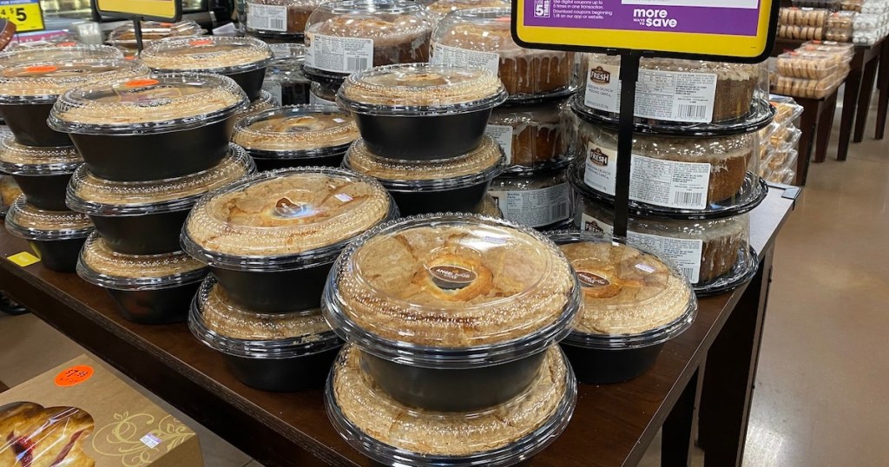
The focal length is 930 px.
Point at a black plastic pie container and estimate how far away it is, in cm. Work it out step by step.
Location: (431, 324)
Opposite edges: (323, 310), (577, 312)
Apparent span = sqrt((577 - 323)^2 + (312 - 310)^2) = 254 px
Physical span: about 24.7 cm
Depth = focal length * physical span / apparent span = 930 * 24.7 / 254 = 90.4 cm
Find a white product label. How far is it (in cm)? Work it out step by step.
Location: (655, 93)
Opposite edges: (587, 85), (714, 100)
Apparent span = sqrt((714 - 587)^2 + (100 - 85)^2) = 128 px
Physical span: about 16.1 cm
Depth = focal length * physical span / apparent span = 930 * 16.1 / 128 = 117.0 cm
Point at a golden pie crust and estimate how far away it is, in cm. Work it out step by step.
Location: (477, 298)
Opposite edges: (339, 287), (573, 284)
Apparent span = sqrt((573 - 339)^2 + (287 - 284)^2) = 234 px
Physical span: about 23.4 cm
Depth = focal length * physical span / apparent span = 930 * 23.4 / 234 = 93.0 cm
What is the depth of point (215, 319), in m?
1.098
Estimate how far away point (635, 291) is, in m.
1.100
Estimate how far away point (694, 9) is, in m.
1.041
